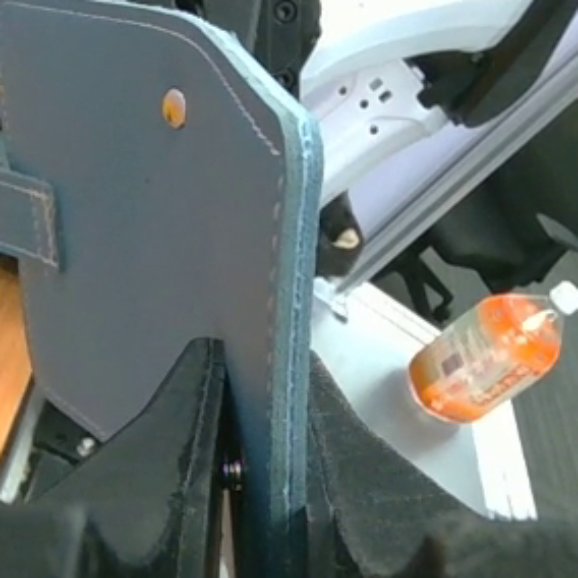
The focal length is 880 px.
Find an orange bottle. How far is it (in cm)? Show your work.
Location: (487, 359)
Edge pixels: (474, 309), (525, 387)
Size in pixels = √((525 - 474)² + (387 - 309)²) = 93 px
Real size ≈ 9.7 cm
Depth = focal length × real size / size in pixels = 880 × 9.7 / 93 = 91.8 cm
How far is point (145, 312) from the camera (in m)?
0.15
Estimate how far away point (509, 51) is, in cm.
51.5
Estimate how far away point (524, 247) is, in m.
2.53
